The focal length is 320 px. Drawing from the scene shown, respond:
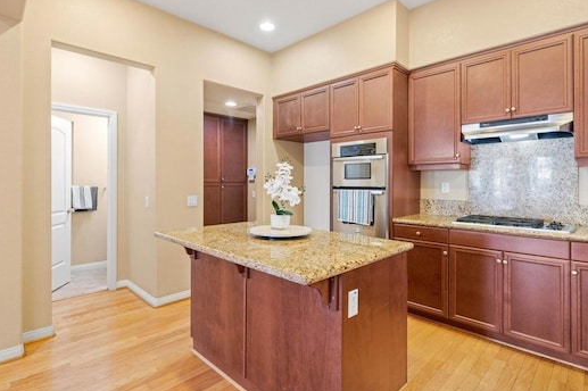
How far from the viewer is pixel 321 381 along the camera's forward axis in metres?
1.57

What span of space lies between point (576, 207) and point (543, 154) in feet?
1.67

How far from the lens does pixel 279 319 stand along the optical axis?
1760 millimetres

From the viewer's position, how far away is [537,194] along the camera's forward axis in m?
2.88

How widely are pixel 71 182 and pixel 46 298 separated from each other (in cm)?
226

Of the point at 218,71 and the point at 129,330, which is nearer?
the point at 129,330

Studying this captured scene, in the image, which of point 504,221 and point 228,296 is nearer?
point 228,296

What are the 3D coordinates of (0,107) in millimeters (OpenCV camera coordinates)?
(-2127, -642, 2250)

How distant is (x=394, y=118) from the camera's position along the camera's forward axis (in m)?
3.18

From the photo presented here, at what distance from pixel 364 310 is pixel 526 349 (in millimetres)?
1792

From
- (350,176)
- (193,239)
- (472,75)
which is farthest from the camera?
(350,176)

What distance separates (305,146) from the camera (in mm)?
4768

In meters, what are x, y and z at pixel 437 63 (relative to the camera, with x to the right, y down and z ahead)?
(1.43, -1.33, 3.17)

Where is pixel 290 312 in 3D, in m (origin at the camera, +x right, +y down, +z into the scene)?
(-0.02, 0.61, 1.70)

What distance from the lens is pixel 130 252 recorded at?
395cm

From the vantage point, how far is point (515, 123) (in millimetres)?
2722

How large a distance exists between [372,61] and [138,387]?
342 centimetres

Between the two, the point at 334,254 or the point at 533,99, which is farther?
the point at 533,99

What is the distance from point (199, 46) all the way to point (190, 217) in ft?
6.56

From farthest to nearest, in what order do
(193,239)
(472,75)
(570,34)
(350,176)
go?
(350,176)
(472,75)
(570,34)
(193,239)

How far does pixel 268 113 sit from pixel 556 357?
3825 mm

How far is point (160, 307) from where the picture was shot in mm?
3400

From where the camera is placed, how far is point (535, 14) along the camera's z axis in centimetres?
262
